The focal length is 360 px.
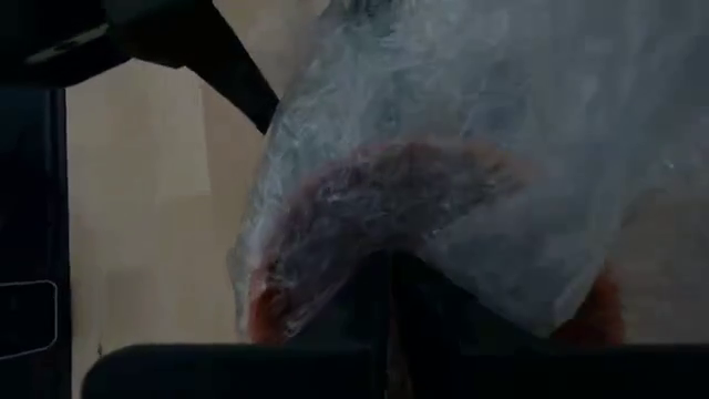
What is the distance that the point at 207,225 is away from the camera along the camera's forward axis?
215 mm

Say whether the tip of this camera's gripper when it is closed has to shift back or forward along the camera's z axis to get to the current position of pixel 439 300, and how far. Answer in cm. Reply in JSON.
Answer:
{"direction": "back", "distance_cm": 3.9}

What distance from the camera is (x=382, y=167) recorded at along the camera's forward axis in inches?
3.97

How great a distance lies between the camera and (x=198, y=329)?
8.20 inches

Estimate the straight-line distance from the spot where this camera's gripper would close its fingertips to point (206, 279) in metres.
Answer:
0.145

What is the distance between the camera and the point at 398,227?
0.339ft

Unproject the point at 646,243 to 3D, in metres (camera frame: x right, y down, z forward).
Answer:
(0.129, 0.019, 0.157)

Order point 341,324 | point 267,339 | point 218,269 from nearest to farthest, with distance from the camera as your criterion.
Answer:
point 341,324 < point 267,339 < point 218,269

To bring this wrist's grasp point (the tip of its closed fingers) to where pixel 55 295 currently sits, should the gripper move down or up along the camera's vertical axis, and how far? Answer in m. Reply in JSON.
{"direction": "down", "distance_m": 0.045}

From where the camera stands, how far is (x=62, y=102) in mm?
260

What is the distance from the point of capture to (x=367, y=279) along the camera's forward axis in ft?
0.260

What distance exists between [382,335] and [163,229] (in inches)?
8.04

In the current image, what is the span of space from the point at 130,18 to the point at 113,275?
0.187m

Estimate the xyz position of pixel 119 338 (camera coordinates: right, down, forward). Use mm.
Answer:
(-147, 85, 220)

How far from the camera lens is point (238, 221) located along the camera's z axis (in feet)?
0.691

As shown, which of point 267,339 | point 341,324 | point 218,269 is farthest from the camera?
point 218,269

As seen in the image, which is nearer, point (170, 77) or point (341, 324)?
point (341, 324)

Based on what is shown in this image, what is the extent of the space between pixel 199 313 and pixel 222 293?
0.019 metres

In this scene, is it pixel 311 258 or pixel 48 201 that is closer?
pixel 311 258

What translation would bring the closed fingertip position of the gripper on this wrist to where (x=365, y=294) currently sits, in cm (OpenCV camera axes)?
(-0.9, 0.0, -3.7)

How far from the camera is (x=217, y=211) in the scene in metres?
0.215

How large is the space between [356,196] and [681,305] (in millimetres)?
160

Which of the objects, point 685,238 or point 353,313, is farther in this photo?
point 685,238

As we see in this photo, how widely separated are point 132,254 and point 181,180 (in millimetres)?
57

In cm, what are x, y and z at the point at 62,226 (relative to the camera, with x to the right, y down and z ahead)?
(-20.3, 1.8, 24.6)

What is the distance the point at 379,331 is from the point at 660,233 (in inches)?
6.40

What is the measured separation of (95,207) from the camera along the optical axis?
237 mm
